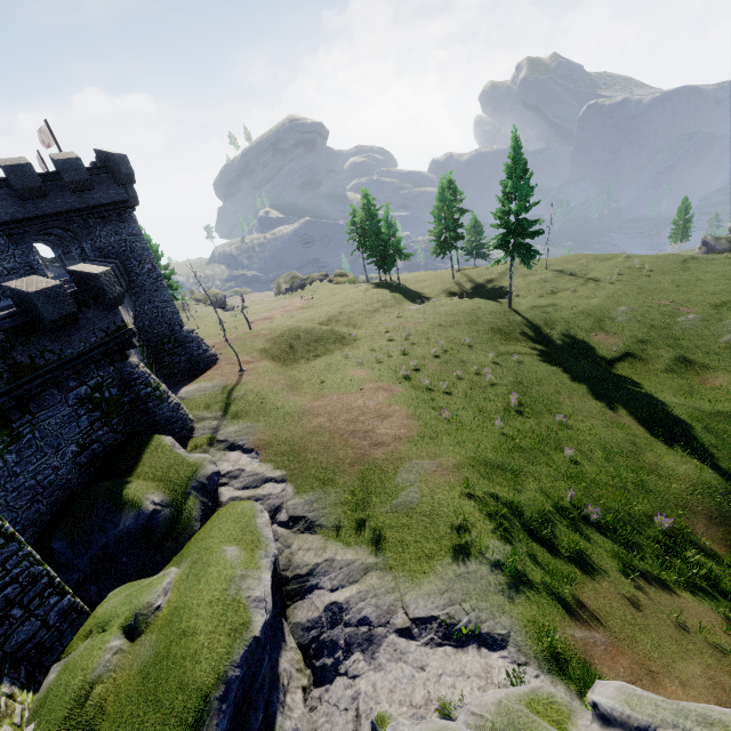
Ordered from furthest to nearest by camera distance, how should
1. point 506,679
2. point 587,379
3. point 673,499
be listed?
point 587,379 > point 673,499 > point 506,679

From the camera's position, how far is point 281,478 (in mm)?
17938

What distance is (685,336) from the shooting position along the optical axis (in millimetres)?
28359

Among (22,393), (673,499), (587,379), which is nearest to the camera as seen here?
(22,393)

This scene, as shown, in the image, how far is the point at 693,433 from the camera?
20875 mm

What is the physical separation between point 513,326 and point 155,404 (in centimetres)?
2900

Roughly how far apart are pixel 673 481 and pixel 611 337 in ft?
52.3

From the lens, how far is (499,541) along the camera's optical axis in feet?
39.5

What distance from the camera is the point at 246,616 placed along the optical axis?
10258 millimetres

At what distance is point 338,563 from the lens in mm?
13703

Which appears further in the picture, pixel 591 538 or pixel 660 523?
pixel 660 523

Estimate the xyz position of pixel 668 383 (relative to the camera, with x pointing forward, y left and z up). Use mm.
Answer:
(25656, -21287, -1243)

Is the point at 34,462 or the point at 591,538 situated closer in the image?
the point at 591,538

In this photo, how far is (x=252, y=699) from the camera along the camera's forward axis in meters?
9.18

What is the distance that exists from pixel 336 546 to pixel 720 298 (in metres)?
37.9

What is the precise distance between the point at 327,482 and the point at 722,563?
16372 mm

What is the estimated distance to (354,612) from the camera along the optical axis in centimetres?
1191

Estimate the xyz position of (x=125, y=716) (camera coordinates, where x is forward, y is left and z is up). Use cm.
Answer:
(855, 563, -822)

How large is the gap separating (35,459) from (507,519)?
1944cm

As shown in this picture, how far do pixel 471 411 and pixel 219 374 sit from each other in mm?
18436

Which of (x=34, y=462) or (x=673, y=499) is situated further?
(x=673, y=499)

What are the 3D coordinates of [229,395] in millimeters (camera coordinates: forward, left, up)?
(24391, 9108, -2020)

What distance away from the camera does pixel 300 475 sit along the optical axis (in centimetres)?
1784
